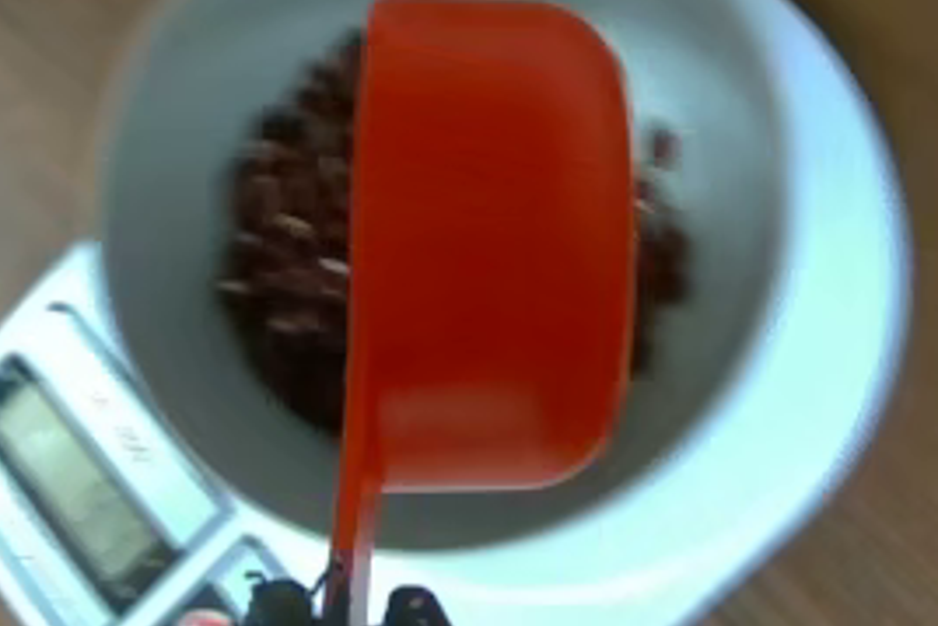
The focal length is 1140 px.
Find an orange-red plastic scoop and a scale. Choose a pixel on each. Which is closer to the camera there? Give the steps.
Orange-red plastic scoop: pixel (495, 232), depth ≈ 9.4 cm
Scale: pixel (120, 547), depth ≈ 26.7 cm
Compare the depths: 9.4 < 26.7
Closer to the camera: orange-red plastic scoop
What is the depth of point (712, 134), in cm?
20.8
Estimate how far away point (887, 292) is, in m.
0.21
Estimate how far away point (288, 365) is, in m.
0.22
